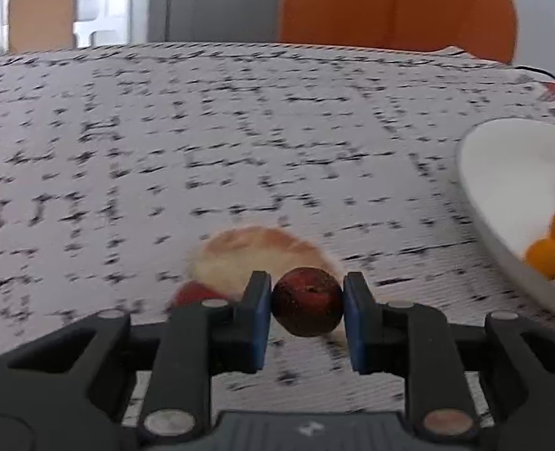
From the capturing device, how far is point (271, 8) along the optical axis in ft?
5.173

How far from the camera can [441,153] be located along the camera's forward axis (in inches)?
13.07

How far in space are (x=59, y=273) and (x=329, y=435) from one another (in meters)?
0.184

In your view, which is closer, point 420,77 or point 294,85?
point 294,85

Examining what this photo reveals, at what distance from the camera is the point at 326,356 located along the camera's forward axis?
7.96 inches

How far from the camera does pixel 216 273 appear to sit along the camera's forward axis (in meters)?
0.214

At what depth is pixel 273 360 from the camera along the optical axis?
0.197 meters

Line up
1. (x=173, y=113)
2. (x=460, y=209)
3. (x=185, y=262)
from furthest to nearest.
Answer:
(x=173, y=113)
(x=460, y=209)
(x=185, y=262)

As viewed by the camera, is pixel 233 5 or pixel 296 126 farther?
pixel 233 5

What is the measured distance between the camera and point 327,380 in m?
0.193

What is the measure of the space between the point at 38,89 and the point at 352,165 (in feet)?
0.816

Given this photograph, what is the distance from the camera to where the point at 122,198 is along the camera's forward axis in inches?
9.96

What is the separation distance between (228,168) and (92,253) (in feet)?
0.333

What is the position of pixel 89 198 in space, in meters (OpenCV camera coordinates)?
(-0.104, -0.013, 0.248)

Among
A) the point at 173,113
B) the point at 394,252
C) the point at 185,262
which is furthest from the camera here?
the point at 173,113

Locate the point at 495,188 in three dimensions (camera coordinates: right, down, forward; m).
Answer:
(0.141, -0.022, 0.284)

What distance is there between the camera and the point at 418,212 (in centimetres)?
28.0

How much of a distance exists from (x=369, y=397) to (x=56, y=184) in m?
0.201

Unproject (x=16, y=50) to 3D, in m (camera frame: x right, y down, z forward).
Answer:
(-0.901, -0.564, 1.361)

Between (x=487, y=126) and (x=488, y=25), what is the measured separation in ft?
1.843

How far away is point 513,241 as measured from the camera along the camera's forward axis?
0.859ft

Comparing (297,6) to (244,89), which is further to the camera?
(297,6)

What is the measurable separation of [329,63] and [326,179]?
189 millimetres
